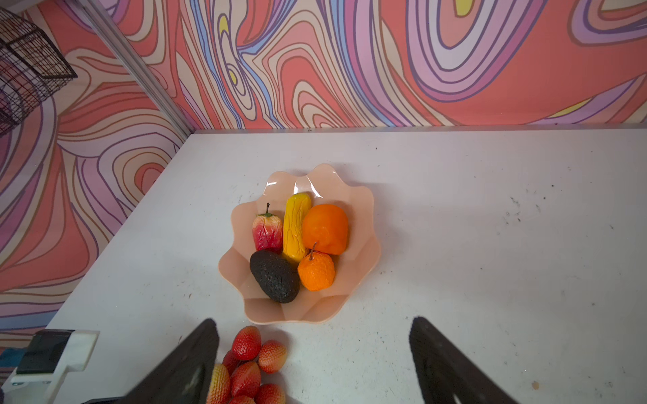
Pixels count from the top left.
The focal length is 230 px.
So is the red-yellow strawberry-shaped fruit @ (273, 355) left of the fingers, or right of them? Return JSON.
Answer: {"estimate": "left"}
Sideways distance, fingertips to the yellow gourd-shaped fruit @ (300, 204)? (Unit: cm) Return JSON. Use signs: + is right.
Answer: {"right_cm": -1.5}
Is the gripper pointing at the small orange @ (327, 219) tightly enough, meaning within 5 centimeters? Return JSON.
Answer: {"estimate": false}
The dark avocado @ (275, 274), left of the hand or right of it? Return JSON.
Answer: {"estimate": "left"}
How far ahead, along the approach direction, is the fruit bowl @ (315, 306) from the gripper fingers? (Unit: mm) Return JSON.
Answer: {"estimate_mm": 149}
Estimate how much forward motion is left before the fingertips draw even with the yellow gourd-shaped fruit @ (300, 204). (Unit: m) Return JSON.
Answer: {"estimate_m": 0.283}
